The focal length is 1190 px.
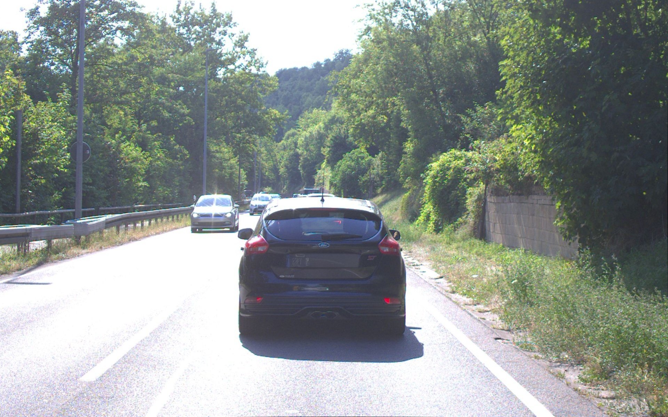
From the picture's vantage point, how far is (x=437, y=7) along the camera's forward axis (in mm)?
57468

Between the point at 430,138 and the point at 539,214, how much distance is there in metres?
35.2

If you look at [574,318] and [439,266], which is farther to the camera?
[439,266]

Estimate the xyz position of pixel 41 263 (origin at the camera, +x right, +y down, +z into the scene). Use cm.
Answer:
(-580, 119, 2386)

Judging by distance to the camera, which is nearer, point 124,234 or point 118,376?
point 118,376

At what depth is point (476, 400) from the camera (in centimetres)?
887

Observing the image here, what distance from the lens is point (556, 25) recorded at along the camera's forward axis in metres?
19.1

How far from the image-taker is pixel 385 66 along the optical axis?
58664mm

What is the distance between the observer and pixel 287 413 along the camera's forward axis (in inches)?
321

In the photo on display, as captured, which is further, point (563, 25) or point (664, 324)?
point (563, 25)

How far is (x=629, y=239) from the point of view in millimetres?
17780

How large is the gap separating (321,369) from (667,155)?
885cm

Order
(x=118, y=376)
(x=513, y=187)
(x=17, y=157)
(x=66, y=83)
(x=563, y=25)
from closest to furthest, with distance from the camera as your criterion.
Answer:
1. (x=118, y=376)
2. (x=563, y=25)
3. (x=513, y=187)
4. (x=17, y=157)
5. (x=66, y=83)

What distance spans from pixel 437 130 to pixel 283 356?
44566 mm

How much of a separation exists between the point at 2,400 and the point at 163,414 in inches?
51.9

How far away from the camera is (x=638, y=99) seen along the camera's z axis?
17.7 m

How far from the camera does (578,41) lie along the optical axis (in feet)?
64.6

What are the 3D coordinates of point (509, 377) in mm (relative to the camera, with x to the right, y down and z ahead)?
(1473, 1433, 9900)

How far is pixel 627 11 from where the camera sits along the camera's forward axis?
18.2 meters

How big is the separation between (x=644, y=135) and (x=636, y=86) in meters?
0.74

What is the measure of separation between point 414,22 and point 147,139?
20920 mm

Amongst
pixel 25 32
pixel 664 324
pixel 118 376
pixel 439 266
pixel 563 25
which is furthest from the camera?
pixel 25 32

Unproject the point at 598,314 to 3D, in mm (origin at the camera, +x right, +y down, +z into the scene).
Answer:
(2513, 1031, 11227)
